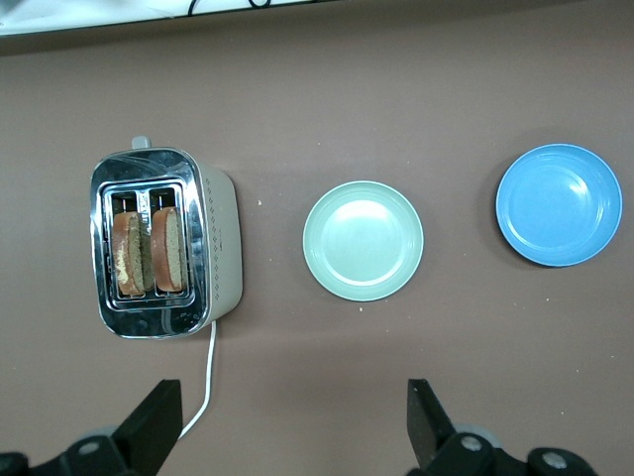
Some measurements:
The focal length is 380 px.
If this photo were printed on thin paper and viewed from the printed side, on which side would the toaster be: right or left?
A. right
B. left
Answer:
B. left
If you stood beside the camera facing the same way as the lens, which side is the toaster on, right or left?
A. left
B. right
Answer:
A. left
